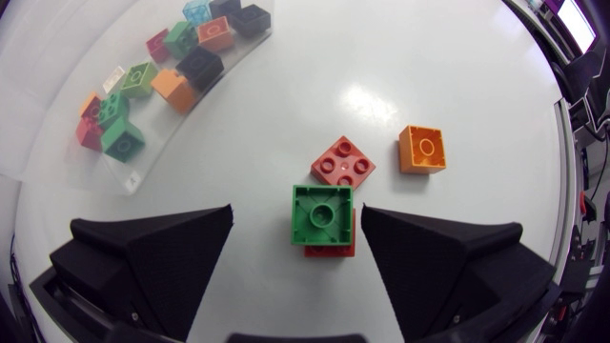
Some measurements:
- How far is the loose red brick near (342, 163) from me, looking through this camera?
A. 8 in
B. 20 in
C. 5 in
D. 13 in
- C
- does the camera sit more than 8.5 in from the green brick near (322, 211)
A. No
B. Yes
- A
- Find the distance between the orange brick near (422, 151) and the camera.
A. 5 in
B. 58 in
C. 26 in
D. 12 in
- A
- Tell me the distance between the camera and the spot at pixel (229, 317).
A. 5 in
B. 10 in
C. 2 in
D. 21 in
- A
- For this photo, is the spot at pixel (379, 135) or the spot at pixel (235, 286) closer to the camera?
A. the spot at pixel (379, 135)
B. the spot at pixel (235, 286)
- B
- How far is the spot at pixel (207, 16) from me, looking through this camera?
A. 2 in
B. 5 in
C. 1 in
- B
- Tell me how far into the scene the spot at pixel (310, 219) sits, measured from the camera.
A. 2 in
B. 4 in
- B
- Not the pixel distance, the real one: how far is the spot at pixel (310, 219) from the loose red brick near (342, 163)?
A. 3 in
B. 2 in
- B
